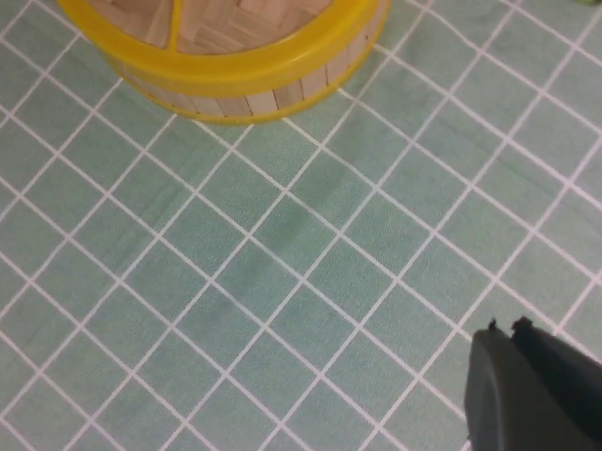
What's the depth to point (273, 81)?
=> The camera is 354 mm from point (273, 81).
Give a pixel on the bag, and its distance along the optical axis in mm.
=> I don't see the bag anywhere in the frame.
